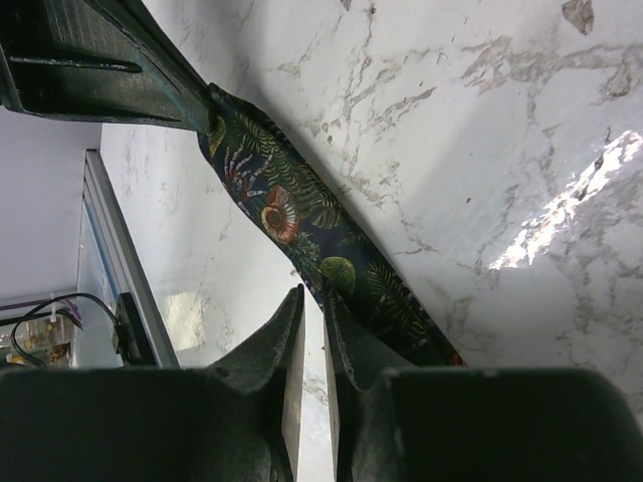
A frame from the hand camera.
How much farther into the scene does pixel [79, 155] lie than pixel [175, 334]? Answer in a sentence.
Subtracting the depth of pixel [175, 334] from that of pixel [79, 155] gives 18.0 cm.
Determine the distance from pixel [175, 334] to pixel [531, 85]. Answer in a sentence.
Between pixel [175, 334] and pixel [531, 85], the distance is 29.6 cm.
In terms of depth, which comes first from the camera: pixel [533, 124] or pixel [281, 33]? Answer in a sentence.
Of pixel [533, 124] and pixel [281, 33], nearest the camera position is pixel [533, 124].
